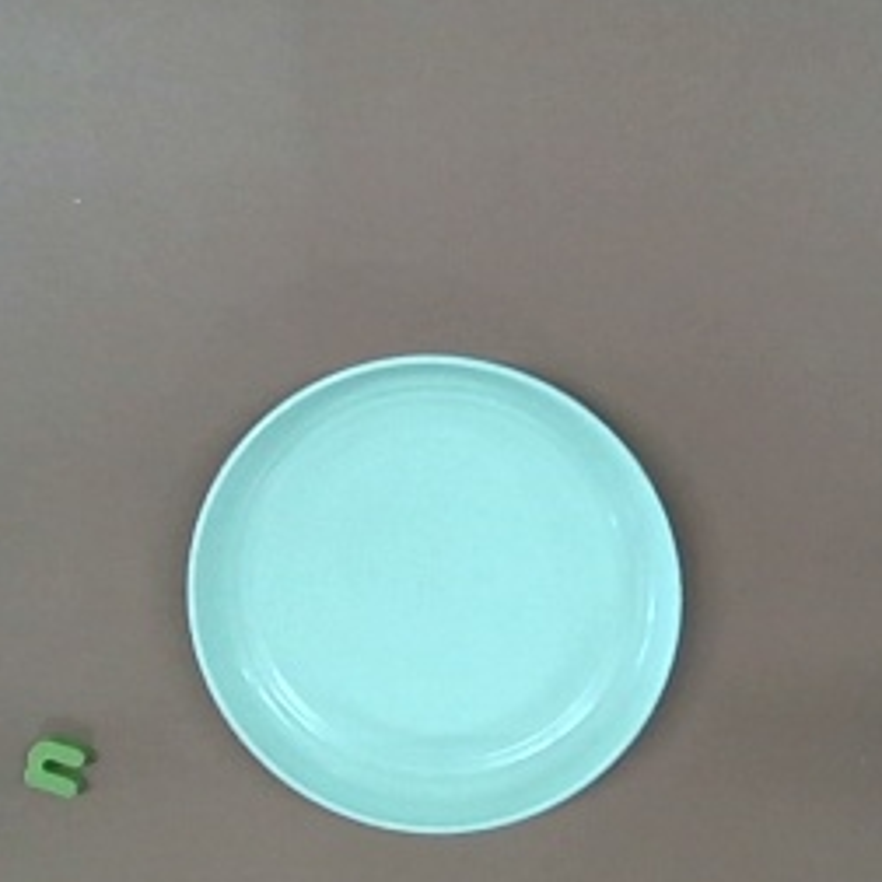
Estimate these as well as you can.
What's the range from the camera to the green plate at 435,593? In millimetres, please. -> I'd say 564mm.
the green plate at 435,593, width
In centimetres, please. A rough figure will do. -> I'd put it at 20cm.
